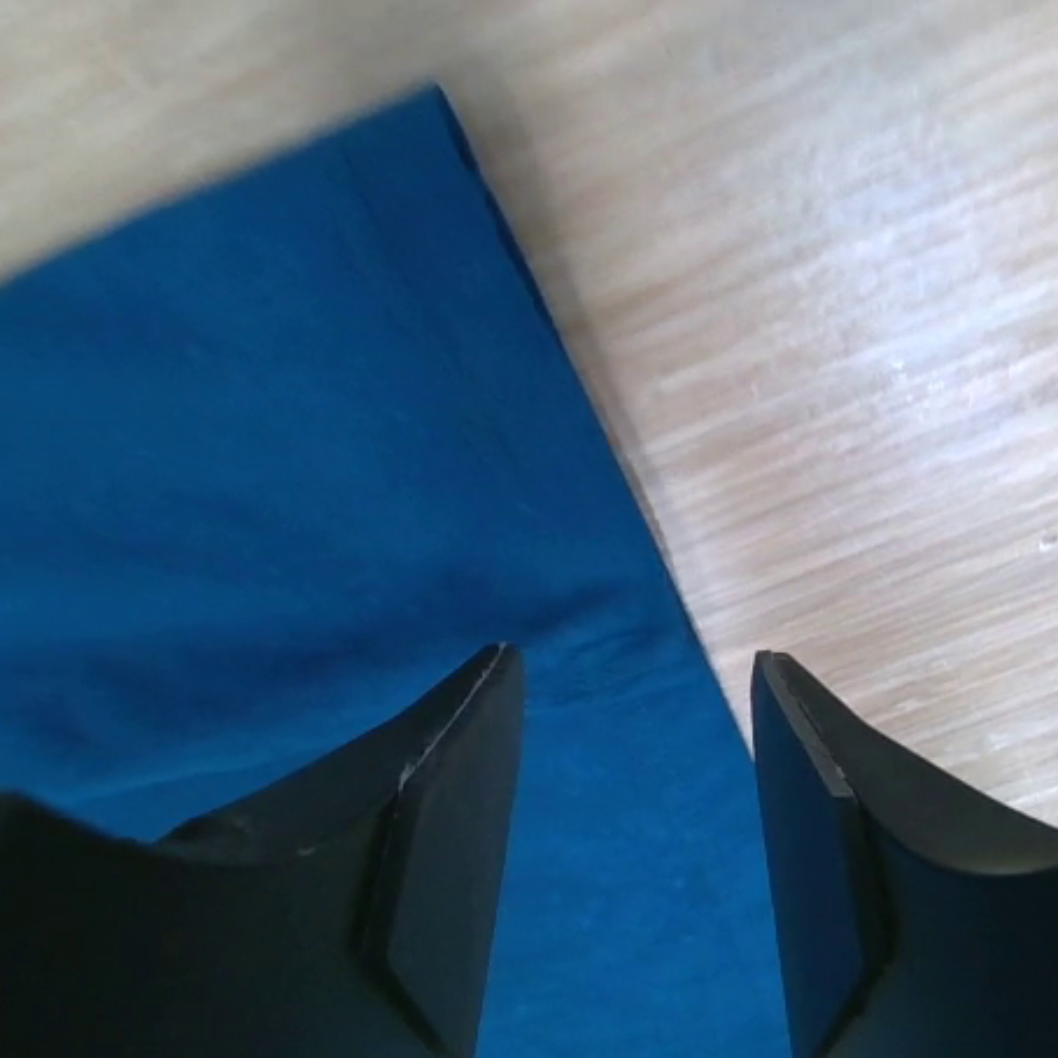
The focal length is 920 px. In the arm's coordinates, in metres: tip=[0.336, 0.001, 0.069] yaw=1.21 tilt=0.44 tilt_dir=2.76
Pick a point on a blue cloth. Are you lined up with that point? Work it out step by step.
Blue cloth: at (264, 453)
Where the gripper would land: (634, 535)
Gap right in the picture ≈ -0.077 m
Gap up in the picture ≈ 0.019 m
Picture right, in the arm's axes = (cos(yaw), sin(yaw)) = (cos(1.21), sin(1.21)) = (0.353, 0.936)
Picture up, in the arm's axes = (-sin(yaw), cos(yaw)) = (-0.936, 0.353)
Move = gap right · picture right + gap up · picture up = -0.077 · (0.353, 0.936) + 0.019 · (-0.936, 0.353) = (-0.045, -0.065) m
Target = tip + move = (0.336, 0.001) + (-0.045, -0.065) = (0.291, -0.064) m
Distance to move = √((-0.045)² + (-0.065)²) = 0.079 m
Lined up (within 0.02 m)? 0.079 ≥ 0.02, so no
